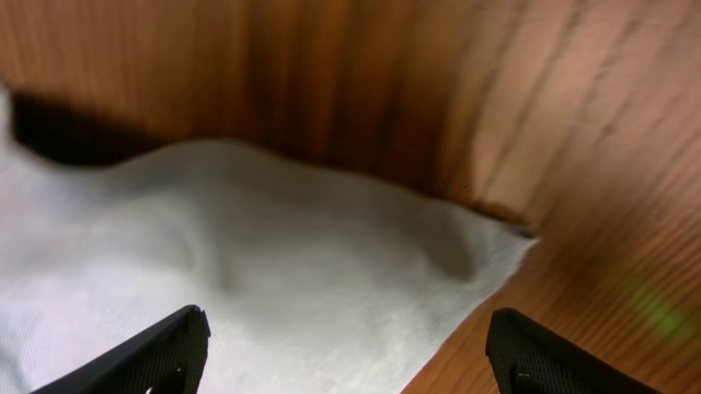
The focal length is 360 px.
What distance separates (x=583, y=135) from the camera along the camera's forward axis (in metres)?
0.083

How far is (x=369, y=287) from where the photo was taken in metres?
0.115

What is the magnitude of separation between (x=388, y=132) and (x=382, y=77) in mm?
13

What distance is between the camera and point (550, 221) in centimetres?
9.8

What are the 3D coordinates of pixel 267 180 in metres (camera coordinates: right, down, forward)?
(-0.021, -0.004, 0.093)

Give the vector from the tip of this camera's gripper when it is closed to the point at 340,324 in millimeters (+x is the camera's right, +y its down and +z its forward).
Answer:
(-2, 11, 31)

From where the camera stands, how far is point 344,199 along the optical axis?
96 mm

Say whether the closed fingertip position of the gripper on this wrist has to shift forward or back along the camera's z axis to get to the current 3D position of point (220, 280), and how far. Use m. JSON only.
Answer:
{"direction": "forward", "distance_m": 0.021}

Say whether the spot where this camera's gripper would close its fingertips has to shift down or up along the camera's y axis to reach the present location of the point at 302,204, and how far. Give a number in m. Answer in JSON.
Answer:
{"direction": "up", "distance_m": 0.033}

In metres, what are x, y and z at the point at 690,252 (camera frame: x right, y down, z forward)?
(0.100, 0.016, 0.102)

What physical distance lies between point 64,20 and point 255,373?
0.134m

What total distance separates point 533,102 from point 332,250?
0.065 m

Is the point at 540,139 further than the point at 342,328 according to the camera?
No

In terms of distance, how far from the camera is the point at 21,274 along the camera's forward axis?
117 millimetres

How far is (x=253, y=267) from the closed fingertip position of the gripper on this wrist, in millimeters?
36

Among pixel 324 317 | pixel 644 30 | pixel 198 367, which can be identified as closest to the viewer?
pixel 644 30

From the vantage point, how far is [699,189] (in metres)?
0.090

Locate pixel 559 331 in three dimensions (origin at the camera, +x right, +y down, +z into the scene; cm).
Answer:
(7.5, 4.8, 12.4)

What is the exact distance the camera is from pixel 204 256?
110mm

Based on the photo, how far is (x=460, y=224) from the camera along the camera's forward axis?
10.0 cm

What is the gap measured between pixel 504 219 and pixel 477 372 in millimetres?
77

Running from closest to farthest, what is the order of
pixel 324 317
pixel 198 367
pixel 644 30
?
pixel 644 30 → pixel 198 367 → pixel 324 317

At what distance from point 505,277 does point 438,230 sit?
0.097 ft

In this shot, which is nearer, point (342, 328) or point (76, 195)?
point (76, 195)

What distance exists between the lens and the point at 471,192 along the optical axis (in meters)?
0.093

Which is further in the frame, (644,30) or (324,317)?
(324,317)

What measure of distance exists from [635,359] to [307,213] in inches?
5.35
